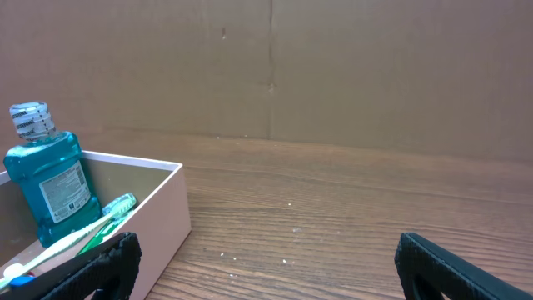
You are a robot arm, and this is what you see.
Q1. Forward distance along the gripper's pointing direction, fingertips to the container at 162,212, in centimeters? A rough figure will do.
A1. About 16 cm along the axis.

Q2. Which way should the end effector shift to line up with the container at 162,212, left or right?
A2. For the container at 162,212, it's left.

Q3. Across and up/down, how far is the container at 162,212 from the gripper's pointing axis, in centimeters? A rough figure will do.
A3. Shift 11 cm to the left and 11 cm down.

